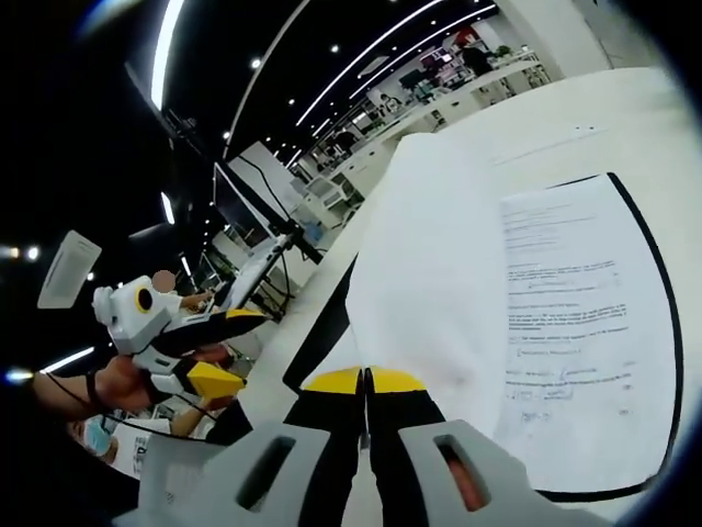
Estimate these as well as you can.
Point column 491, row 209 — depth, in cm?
26.8 cm.

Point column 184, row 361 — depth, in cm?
14.8 cm.

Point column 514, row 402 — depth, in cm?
10.9 cm.

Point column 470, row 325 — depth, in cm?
17.9 cm.

